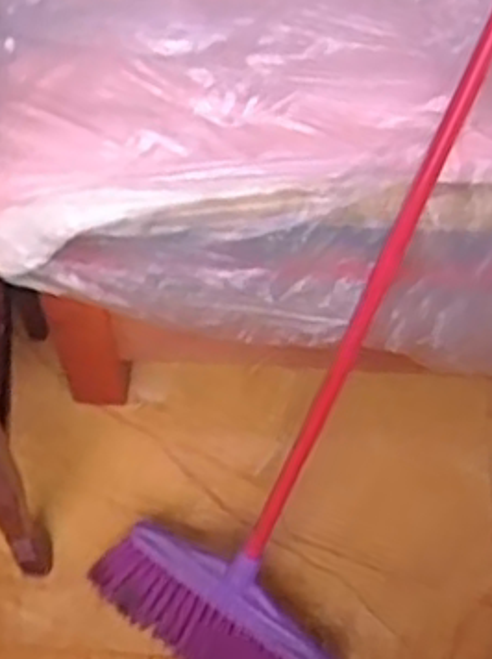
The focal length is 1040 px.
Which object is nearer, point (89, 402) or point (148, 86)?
point (148, 86)

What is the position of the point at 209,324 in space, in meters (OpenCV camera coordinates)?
(-0.038, -0.005, 1.078)

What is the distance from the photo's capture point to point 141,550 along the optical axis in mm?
1226

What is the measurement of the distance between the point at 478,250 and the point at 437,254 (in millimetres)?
39

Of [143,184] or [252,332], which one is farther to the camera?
[252,332]

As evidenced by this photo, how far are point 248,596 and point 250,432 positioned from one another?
0.284 m

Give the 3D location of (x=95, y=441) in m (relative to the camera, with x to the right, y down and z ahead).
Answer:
(-0.201, 0.149, 1.382)

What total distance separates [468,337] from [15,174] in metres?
0.476

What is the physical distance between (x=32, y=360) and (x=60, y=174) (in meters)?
0.460

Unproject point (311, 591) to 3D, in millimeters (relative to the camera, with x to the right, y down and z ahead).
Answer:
(80, 322, 1287)

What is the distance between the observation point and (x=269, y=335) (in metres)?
1.086

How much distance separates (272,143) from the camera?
0.987m

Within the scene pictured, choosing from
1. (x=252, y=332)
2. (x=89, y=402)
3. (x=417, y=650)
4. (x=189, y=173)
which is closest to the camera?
(x=189, y=173)

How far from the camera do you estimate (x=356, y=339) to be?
1055 mm

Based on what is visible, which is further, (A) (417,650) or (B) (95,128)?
(A) (417,650)

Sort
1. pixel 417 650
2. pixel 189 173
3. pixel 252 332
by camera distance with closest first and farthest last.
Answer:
1. pixel 189 173
2. pixel 252 332
3. pixel 417 650

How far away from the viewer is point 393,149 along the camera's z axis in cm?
98.8

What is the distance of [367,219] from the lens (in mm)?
1017

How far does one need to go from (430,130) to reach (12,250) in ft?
1.393

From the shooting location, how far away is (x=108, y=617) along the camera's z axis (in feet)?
4.204

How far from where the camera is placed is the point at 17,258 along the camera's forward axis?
40.84 inches

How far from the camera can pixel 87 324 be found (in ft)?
4.316

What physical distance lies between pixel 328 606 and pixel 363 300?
43.1 centimetres
